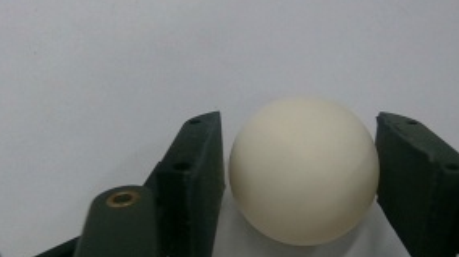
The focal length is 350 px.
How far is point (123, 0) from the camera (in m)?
0.140
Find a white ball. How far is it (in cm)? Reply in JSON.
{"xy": [303, 162], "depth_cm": 7.8}
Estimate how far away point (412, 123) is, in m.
0.092
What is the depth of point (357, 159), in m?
0.083
